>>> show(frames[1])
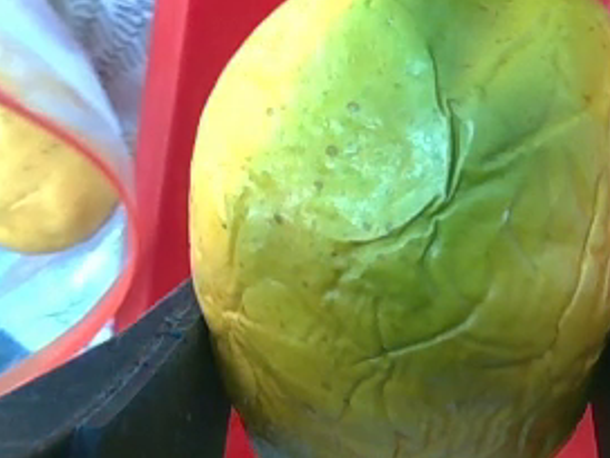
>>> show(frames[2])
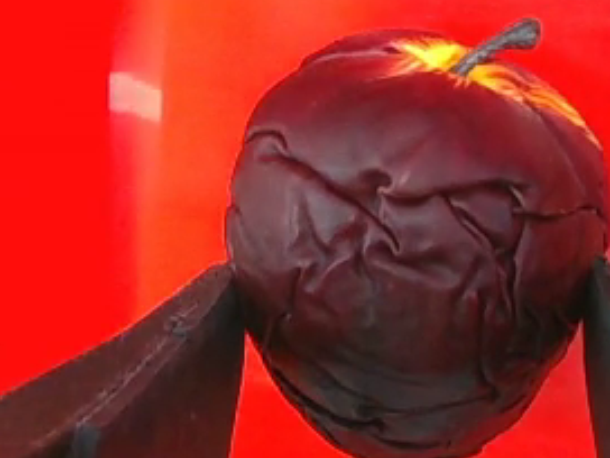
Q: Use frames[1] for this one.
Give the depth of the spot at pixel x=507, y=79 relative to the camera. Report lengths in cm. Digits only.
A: 9.5
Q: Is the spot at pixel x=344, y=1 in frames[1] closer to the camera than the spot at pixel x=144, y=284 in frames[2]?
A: yes
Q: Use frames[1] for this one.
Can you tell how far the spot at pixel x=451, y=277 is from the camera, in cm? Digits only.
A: 9.6
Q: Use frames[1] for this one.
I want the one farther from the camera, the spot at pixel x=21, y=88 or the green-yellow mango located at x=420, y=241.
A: spot at pixel x=21, y=88
